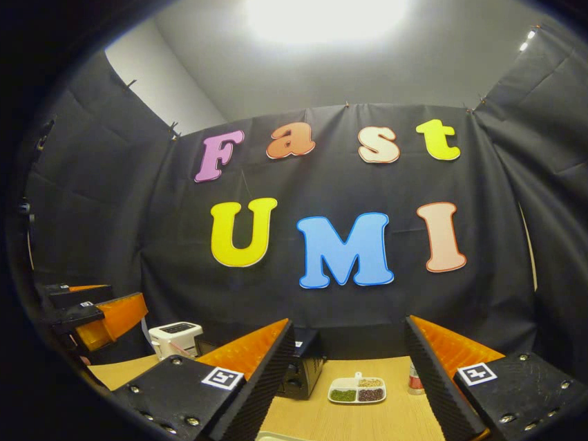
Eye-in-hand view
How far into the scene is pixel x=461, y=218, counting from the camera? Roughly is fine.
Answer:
68 cm
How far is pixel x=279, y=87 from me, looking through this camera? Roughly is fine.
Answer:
217 cm
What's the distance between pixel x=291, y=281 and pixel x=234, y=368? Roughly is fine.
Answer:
72 cm
